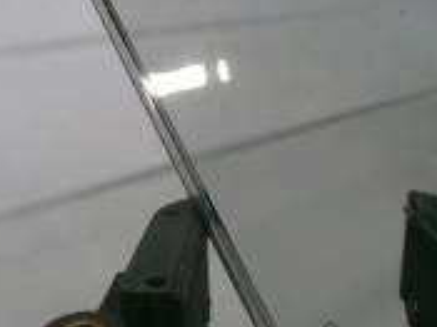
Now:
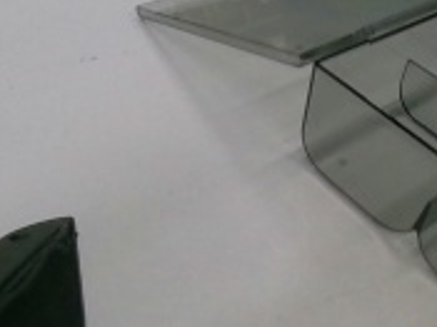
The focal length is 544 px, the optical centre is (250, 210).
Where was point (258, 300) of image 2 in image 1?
out of view
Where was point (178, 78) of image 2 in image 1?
out of view
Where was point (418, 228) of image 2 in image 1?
out of view
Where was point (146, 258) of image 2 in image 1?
out of view
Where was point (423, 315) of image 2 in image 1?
out of view
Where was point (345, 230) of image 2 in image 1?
out of view
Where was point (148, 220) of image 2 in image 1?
out of view
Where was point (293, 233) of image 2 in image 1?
out of view
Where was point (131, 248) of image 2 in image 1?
out of view
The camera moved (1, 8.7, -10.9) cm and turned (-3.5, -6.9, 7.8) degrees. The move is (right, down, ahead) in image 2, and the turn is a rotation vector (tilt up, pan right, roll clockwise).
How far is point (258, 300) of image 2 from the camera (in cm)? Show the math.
Match in image 1: out of view, so can't triangulate
Depth by eye ≈ 17.8 cm
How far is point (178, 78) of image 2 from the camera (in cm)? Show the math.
Match in image 1: out of view, so can't triangulate
Depth by eye ≈ 25.1 cm
